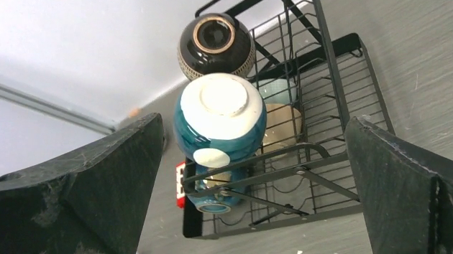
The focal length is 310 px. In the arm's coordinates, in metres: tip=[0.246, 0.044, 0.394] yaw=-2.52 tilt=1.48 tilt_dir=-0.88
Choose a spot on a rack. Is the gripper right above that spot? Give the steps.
Rack: at (303, 168)
Where the gripper would land: (426, 226)
Error right in the picture ≈ -0.054 m
Error up in the picture ≈ 0.029 m
Picture right, in the arm's axes = (cos(yaw), sin(yaw)) = (cos(-2.52), sin(-2.52)) = (-0.813, -0.582)
Picture up, in the arm's axes = (-sin(yaw), cos(yaw)) = (0.582, -0.813)
Move = error right × picture right + error up × picture up = -0.054 × (-0.813, -0.582) + 0.029 × (0.582, -0.813) = (0.061, 0.008) m
New position = tip + move = (0.246, 0.044) + (0.061, 0.008) = (0.307, 0.052) m
Distance to move = √(0.061² + 0.008²) = 0.062 m
Lined up (within 0.02 m)? 0.062 ≥ 0.02, so no
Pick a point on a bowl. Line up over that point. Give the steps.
Bowl: at (216, 47)
Where the gripper would land: (426, 226)
Error right in the picture ≈ -0.142 m
Error up in the picture ≈ 0.192 m
Picture right, in the arm's axes = (cos(yaw), sin(yaw)) = (cos(-2.52), sin(-2.52)) = (-0.813, -0.582)
Picture up, in the arm's axes = (-sin(yaw), cos(yaw)) = (0.582, -0.813)
Move = error right × picture right + error up × picture up = -0.142 × (-0.813, -0.582) + 0.192 × (0.582, -0.813) = (0.227, -0.073) m
New position = tip + move = (0.246, 0.044) + (0.227, -0.073) = (0.473, -0.029) m
Distance to move = √(0.227² + (-0.073)²) = 0.238 m
Already lined up (within 0.02 m)? 0.238 ≥ 0.02, so no
